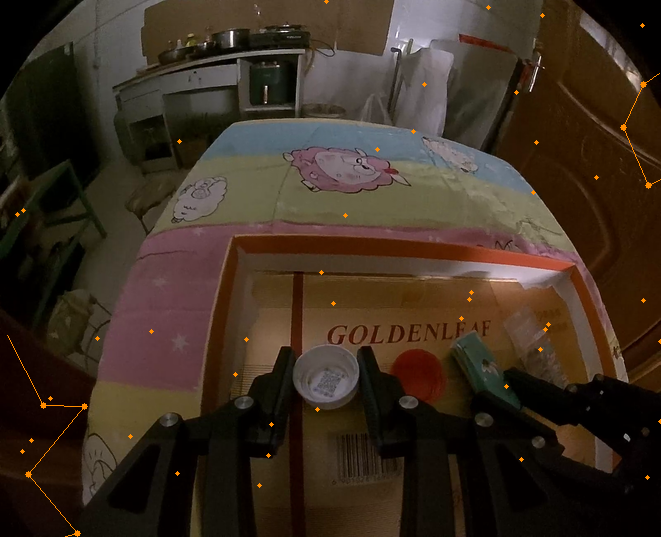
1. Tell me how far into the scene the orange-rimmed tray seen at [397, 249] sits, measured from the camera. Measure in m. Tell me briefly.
Looks like 0.148 m.
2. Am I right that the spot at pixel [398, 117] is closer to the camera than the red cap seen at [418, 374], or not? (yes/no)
No
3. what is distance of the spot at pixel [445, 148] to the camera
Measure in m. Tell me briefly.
About 0.332 m.
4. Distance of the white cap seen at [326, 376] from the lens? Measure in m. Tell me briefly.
It's roughly 0.114 m from the lens.
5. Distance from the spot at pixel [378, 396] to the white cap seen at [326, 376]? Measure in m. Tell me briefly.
It comes to 0.036 m.
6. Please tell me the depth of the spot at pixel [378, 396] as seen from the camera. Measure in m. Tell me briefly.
0.084 m.
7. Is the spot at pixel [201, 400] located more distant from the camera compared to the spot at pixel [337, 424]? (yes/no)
No
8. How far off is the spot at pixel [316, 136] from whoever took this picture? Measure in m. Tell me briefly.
Looks like 0.299 m.
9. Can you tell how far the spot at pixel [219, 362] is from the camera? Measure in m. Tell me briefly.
It's 0.107 m away.
